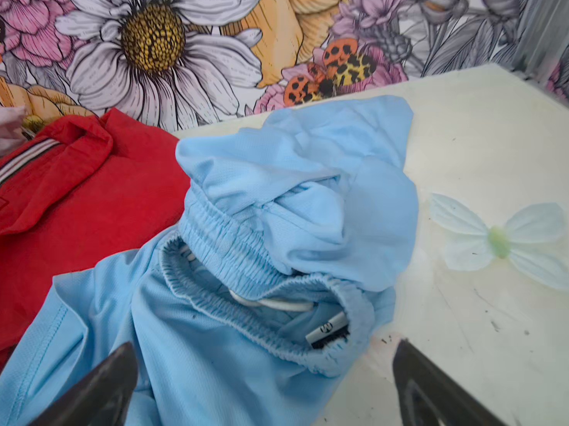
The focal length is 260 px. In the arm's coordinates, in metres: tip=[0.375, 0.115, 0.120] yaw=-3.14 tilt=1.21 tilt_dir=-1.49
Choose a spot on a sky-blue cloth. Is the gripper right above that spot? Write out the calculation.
Sky-blue cloth: pixel (296, 226)
Going straight down, the gripper lands at: (296, 402)
Gap right in the picture ≈ 0.016 m
Gap up in the picture ≈ 0.078 m
Picture right, in the arm's axes = (cos(yaw), sin(yaw)) = (cos(-3.14), sin(-3.14)) = (-1.000, -0.002)
Picture up, in the arm's axes = (-sin(yaw), cos(yaw)) = (0.002, -1.000)
Move = gap right * picture right + gap up * picture up = 0.016 * (-1.000, -0.002) + 0.078 * (0.002, -1.000) = (-0.016, -0.078) m
Target = tip + move = (0.375, 0.115) + (-0.016, -0.078) = (0.359, 0.037) m
Distance to move = sqrt((-0.016)^2 + (-0.078)^2) = 0.080 m
Lined up (within 0.02 m)? 0.080 >= 0.02, so no
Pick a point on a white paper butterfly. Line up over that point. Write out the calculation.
White paper butterfly: pixel (535, 226)
Going straight down, the gripper lands at: (296, 402)
Gap right in the picture ≈ 0.217 m
Gap up in the picture ≈ 0.112 m
Picture right, in the arm's axes = (cos(yaw), sin(yaw)) = (cos(-3.14), sin(-3.14)) = (-1.000, -0.002)
Picture up, in the arm's axes = (-sin(yaw), cos(yaw)) = (0.002, -1.000)
Move = gap right * picture right + gap up * picture up = 0.217 * (-1.000, -0.002) + 0.112 * (0.002, -1.000) = (-0.217, -0.112) m
Target = tip + move = (0.375, 0.115) + (-0.217, -0.112) = (0.158, 0.003) m
Distance to move = sqrt((-0.217)^2 + (-0.112)^2) = 0.244 m
Lined up before moving (within 0.02 m)? 0.244 >= 0.02, so no
